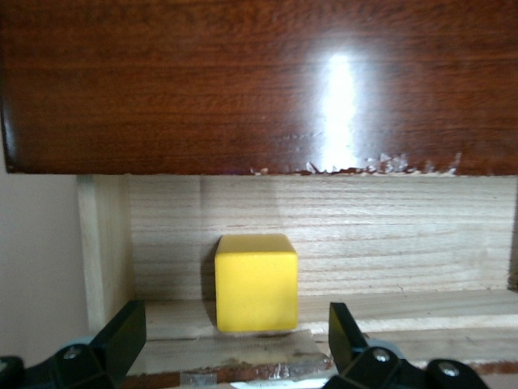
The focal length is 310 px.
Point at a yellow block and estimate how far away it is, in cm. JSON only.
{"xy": [256, 265], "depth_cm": 18.1}
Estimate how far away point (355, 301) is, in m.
0.225
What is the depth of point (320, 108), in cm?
13.5
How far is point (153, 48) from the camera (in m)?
0.128
